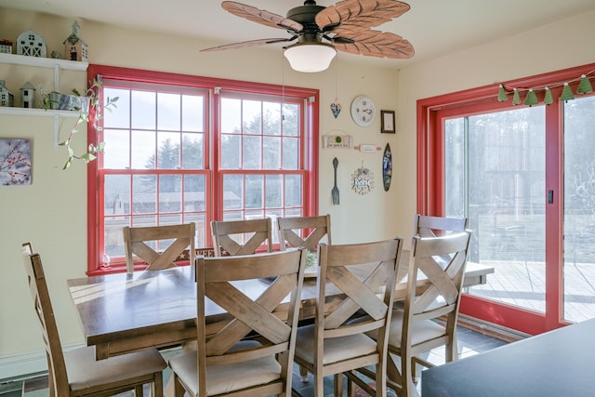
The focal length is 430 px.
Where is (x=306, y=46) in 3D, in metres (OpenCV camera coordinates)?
(0.04, -0.76, 2.13)

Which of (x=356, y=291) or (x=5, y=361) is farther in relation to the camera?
(x=5, y=361)

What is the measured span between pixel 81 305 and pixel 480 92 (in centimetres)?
347

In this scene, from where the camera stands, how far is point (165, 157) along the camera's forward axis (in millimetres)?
3568

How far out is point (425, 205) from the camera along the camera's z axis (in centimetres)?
438

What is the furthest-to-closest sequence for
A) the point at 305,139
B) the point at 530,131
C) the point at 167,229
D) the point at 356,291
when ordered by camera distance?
1. the point at 305,139
2. the point at 530,131
3. the point at 167,229
4. the point at 356,291

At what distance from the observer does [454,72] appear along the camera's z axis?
4.00 metres

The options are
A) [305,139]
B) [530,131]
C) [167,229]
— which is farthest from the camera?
[305,139]

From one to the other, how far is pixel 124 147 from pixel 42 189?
2.16ft

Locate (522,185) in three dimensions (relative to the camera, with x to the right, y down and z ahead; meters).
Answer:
(1.91, -0.11, 3.63)

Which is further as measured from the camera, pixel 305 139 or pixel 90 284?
pixel 305 139

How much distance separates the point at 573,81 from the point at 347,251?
248 centimetres

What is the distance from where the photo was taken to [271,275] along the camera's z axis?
169 cm

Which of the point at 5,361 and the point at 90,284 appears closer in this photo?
the point at 90,284

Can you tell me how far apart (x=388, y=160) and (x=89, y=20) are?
9.82ft

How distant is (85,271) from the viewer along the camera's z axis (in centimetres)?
321

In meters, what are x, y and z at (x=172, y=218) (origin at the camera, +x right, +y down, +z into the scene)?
(-1.04, 0.16, 3.58)

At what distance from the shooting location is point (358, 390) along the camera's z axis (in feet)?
8.82

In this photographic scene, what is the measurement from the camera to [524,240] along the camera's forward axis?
11.9ft

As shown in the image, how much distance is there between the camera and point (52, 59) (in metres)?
2.95

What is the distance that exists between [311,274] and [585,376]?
5.24ft

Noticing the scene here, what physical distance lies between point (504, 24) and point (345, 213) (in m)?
2.12

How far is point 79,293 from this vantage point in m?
2.09
